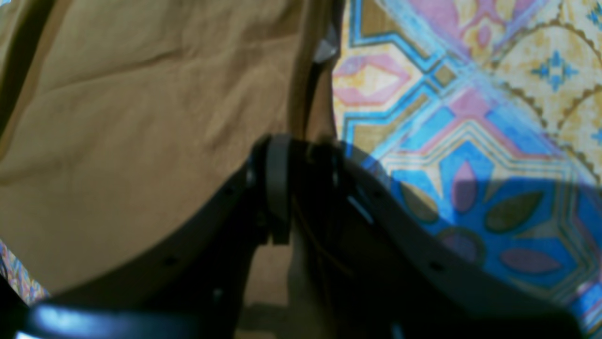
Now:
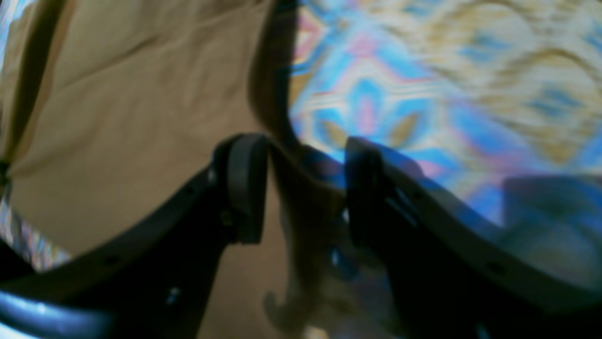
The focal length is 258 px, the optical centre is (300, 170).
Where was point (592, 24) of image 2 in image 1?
out of view
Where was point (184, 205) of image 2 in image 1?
on the gripper
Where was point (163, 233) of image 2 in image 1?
on the gripper
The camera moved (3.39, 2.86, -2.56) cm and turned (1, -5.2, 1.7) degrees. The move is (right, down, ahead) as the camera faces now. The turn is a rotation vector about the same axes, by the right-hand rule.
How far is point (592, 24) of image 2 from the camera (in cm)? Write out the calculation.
Match in image 1: out of view, so can't triangulate
Estimated depth ≈ 8.0 cm
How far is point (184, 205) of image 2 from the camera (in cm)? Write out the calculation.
Match in image 1: it moves with the camera, so can't triangulate
Estimated depth ≈ 7.4 cm
